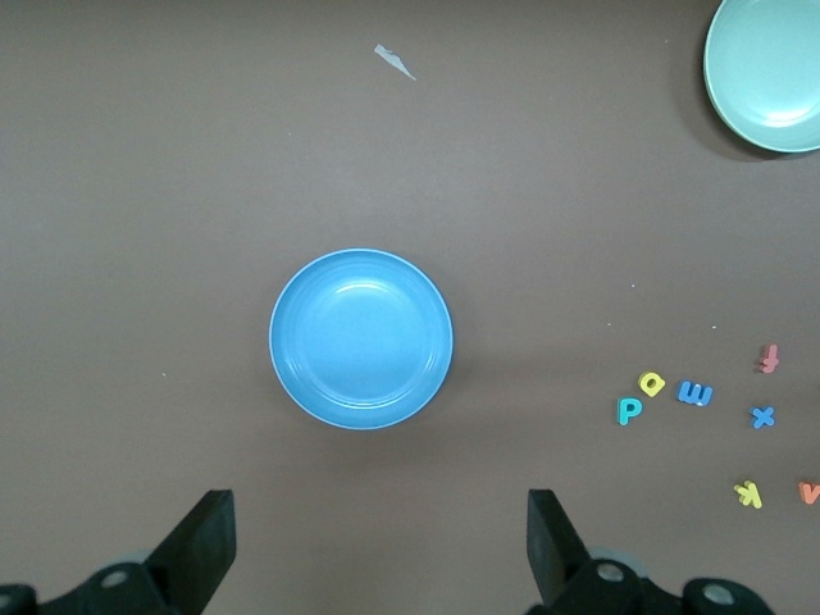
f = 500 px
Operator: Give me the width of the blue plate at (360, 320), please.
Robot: 196mm
